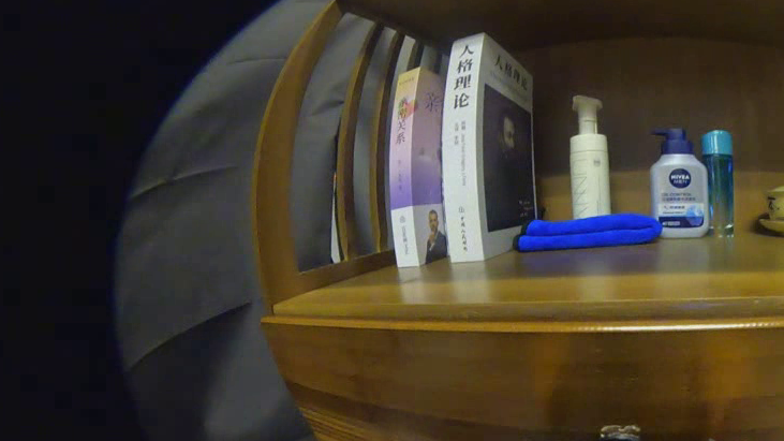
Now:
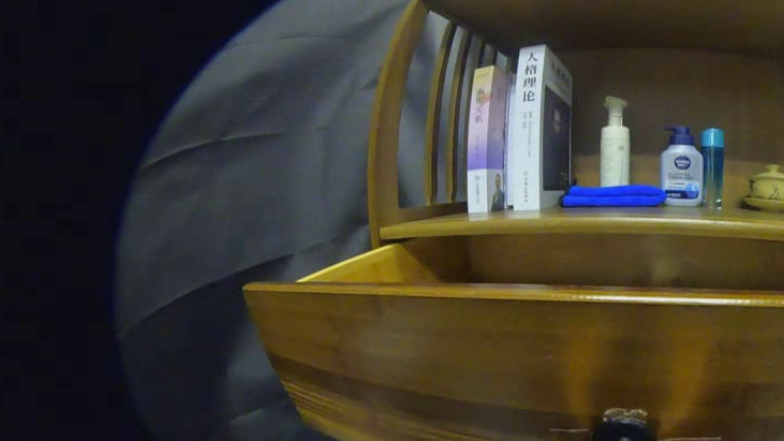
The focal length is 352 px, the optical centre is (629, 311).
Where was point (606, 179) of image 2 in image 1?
[580, 206]
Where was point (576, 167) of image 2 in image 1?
[543, 191]
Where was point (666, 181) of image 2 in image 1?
[660, 205]
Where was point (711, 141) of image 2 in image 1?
[715, 146]
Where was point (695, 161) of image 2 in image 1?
[697, 175]
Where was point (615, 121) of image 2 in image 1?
[587, 128]
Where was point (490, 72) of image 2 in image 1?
[416, 76]
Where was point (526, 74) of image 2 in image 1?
[458, 72]
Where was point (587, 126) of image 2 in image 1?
[554, 136]
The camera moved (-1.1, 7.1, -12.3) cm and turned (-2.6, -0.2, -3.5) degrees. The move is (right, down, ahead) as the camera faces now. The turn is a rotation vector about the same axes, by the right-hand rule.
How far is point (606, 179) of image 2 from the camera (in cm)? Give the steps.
Same point in image 1: (580, 206)
Lens distortion: too large to triangulate
Estimated depth: about 47.9 cm
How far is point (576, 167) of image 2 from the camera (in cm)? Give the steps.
Same point in image 1: (543, 191)
Lens distortion: too large to triangulate
Estimated depth: about 56.7 cm
